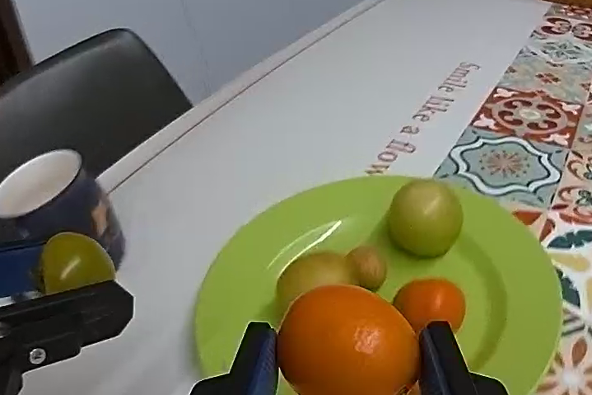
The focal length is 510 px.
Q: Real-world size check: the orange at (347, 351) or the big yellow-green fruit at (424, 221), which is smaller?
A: orange
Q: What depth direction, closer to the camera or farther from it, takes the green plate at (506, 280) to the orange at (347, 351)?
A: closer
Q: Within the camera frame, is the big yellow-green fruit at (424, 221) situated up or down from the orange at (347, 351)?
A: up
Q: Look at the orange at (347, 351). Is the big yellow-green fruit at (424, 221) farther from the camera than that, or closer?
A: farther
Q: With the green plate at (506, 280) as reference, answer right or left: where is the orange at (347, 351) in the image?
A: left
